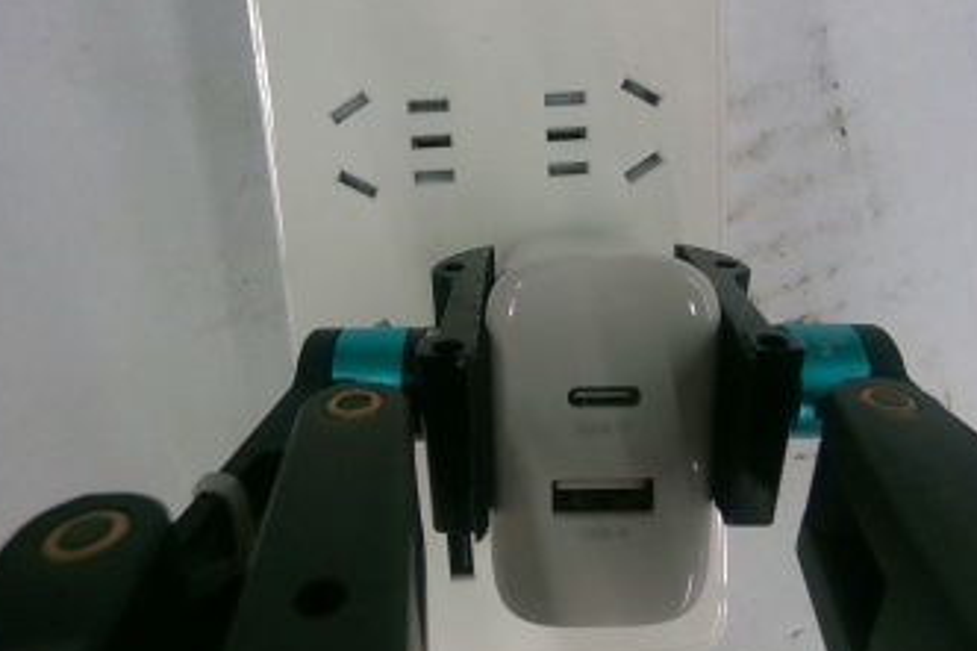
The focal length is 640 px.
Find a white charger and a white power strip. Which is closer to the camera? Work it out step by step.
White charger: at (604, 310), depth ≈ 9.0 cm
White power strip: at (492, 113), depth ≈ 11.7 cm
Comparison: 9.0 < 11.7
Closer to the camera: white charger
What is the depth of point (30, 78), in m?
0.139
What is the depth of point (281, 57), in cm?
11.4
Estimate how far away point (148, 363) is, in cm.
15.2
